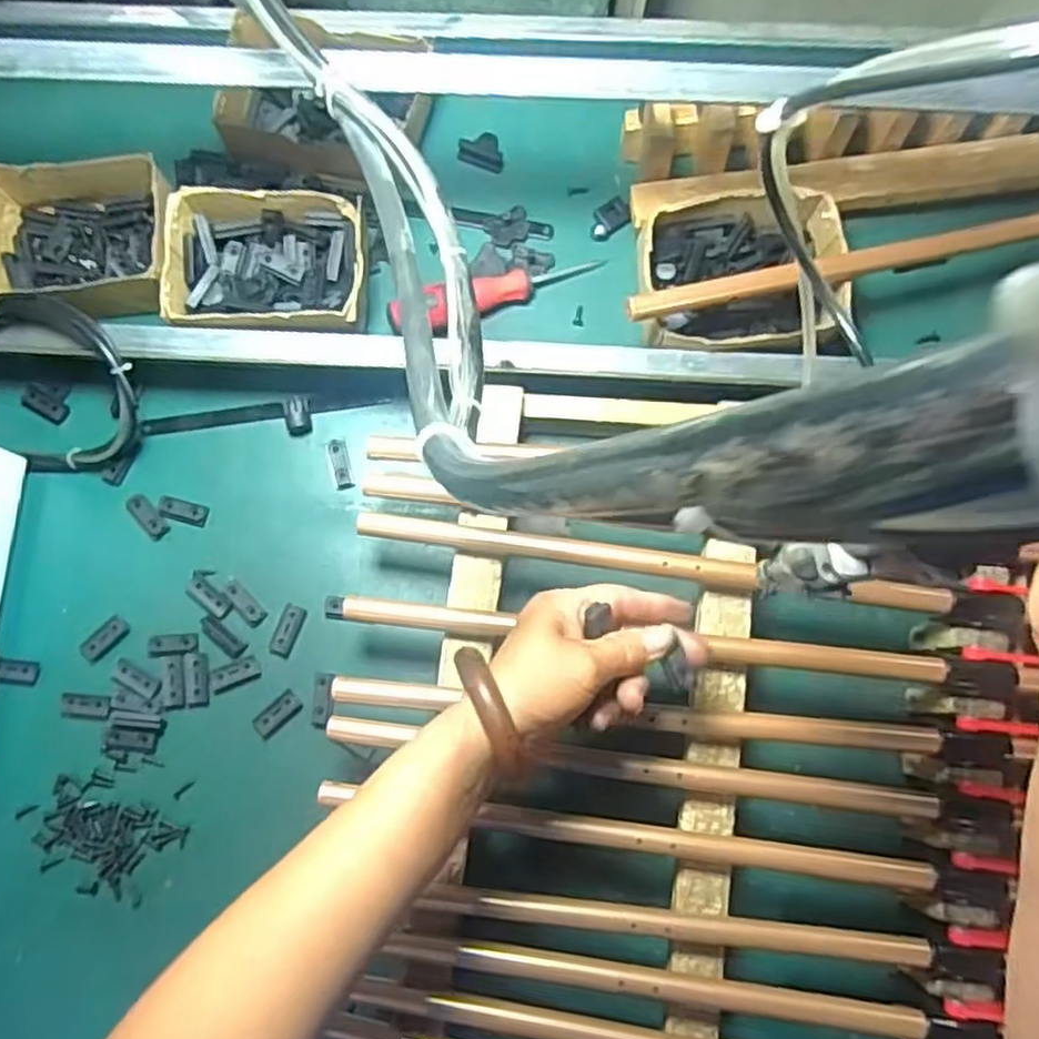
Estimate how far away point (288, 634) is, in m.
0.560
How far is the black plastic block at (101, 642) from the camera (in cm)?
56.7
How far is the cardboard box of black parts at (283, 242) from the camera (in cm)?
56.3
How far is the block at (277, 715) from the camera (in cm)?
55.8
